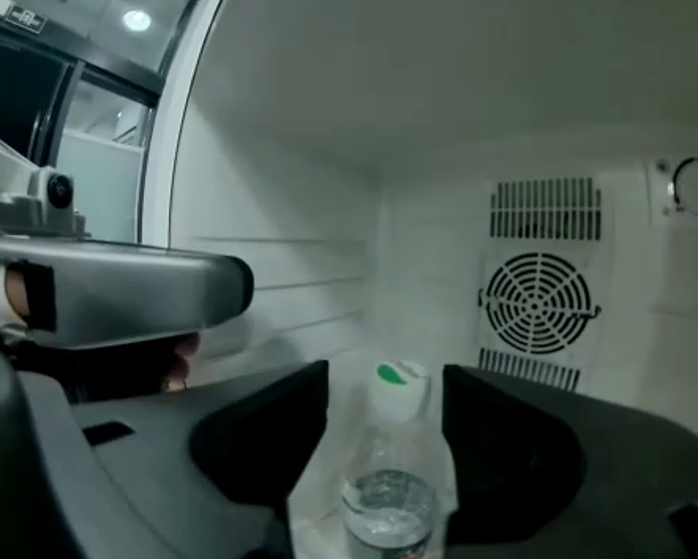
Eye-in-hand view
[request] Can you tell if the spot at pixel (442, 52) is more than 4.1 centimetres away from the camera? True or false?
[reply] True
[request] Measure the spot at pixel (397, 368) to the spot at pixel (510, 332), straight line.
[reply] Roughly 13.9 centimetres in a straight line.
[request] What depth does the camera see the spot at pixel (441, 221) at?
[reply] It's about 21.3 centimetres away.
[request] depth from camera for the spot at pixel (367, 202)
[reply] The spot at pixel (367, 202) sits about 25.8 centimetres away.
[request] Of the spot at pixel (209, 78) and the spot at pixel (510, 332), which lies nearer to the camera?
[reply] The spot at pixel (209, 78) is in front.
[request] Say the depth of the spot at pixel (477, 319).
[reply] Somewhere near 19.5 centimetres.
